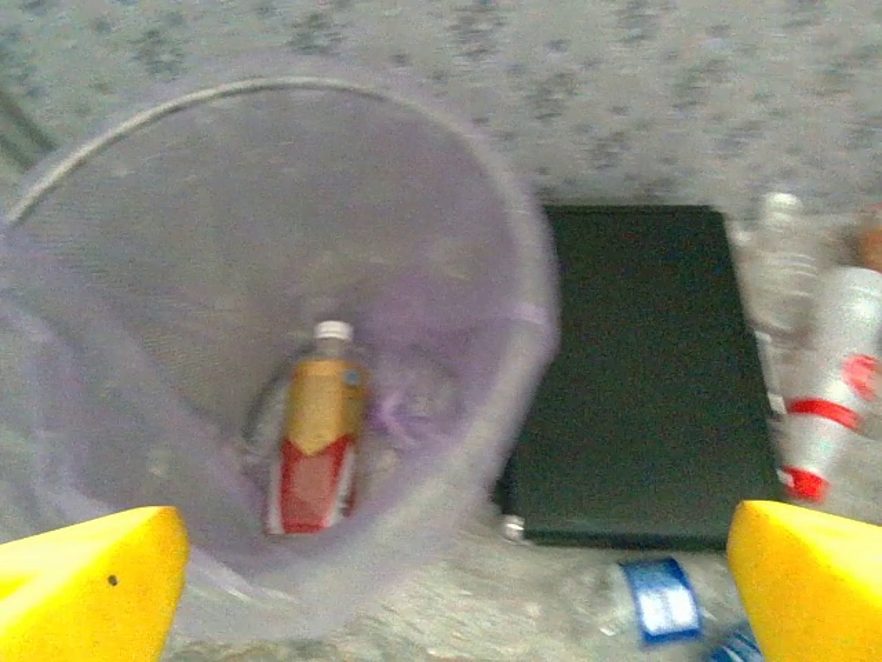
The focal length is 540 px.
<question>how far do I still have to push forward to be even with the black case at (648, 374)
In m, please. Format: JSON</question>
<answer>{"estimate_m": 0.304}</answer>
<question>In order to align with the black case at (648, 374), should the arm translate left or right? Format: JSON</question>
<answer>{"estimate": "right"}</answer>
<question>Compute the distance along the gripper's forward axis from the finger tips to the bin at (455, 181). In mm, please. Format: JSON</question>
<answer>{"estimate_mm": 210}</answer>
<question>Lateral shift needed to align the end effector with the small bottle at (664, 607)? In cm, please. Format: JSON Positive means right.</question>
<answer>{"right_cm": 14.3}</answer>
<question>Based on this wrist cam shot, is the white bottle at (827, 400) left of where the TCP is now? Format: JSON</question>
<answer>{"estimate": false}</answer>
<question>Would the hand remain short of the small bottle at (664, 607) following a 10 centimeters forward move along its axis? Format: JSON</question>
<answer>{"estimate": true}</answer>
